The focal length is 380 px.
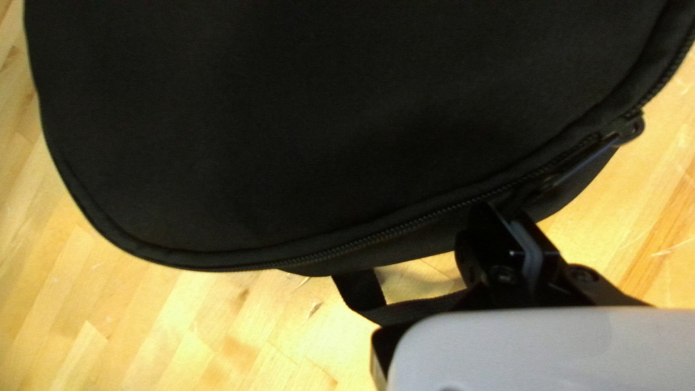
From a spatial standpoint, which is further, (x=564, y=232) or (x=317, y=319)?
(x=317, y=319)

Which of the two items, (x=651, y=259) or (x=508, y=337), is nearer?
(x=508, y=337)

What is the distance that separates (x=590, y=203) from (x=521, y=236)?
11.5cm

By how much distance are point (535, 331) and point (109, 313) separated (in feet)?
1.07

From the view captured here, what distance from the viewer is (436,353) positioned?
7.4 cm

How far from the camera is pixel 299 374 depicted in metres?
0.25

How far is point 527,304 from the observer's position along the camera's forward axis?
0.339ft

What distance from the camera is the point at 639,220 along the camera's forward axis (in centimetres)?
20.6

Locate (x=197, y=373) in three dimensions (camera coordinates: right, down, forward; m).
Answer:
(-0.107, 0.124, 0.275)

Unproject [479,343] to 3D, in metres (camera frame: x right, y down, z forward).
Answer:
(0.026, 0.028, 0.075)

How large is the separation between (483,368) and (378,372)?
32 millimetres

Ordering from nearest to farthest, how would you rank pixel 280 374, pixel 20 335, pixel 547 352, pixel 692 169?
pixel 547 352, pixel 692 169, pixel 280 374, pixel 20 335

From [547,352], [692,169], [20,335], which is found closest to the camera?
[547,352]

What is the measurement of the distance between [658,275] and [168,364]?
1.047ft

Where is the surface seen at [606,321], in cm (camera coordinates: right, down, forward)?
(5.4, 2.5, 7.9)

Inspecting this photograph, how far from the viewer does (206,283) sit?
27.9 cm

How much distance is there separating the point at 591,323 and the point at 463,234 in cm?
6.9

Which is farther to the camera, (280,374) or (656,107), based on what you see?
(280,374)

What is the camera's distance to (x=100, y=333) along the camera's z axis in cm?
30.2

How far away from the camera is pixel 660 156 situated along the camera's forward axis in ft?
0.68

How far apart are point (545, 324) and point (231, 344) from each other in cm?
23.9

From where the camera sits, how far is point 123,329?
11.68 inches

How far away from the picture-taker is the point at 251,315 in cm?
26.7
